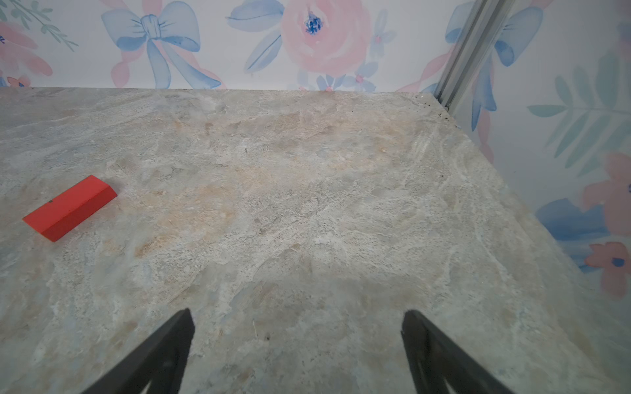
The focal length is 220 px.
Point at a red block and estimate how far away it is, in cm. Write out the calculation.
Position in the image: (58, 216)
Edge pixels: (60, 194), (80, 222)
Apparent span = √((80 - 60)² + (222 - 194)²) = 34 px
True span ≈ 3.3 cm
Depth = focal length × true span / apparent span = 220 × 3.3 / 34 = 21.4 cm
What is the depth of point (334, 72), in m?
0.379
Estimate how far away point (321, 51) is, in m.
0.360
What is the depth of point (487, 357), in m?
0.155
